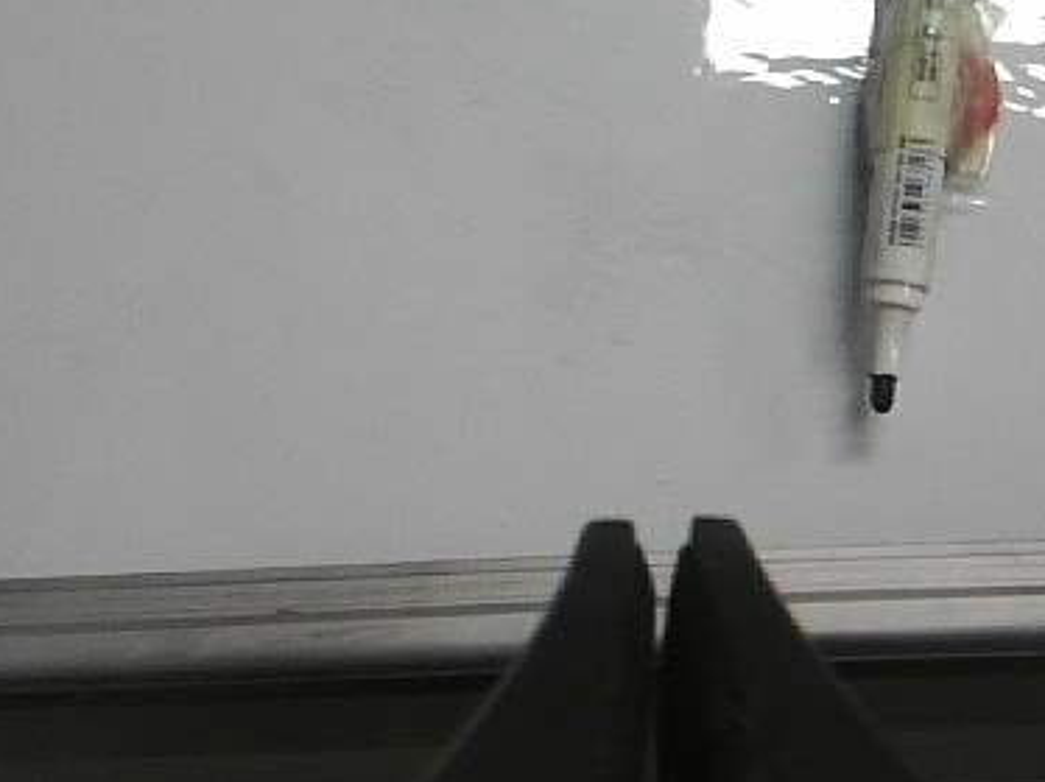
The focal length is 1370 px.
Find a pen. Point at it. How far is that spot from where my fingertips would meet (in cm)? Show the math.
Where the fingertips would meet: at (653, 618), depth ~ 11.6 cm
Pen: at (915, 85), depth ~ 29.7 cm
Forward = object depth - fingertip depth = 29.7 - 11.6 = 18.1 cm
Right of the fingertips ~ 5.6 cm
Down from the fingertips ~ -6.4 cm
Distance = sqrt(forward**2 + right**2 + down**2) = sqrt(18.1**2 + 5.6**2 + (-6.4)**2) = 20.0 cm
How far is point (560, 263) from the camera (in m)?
0.31
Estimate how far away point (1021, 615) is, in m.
0.28
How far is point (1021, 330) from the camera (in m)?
0.31
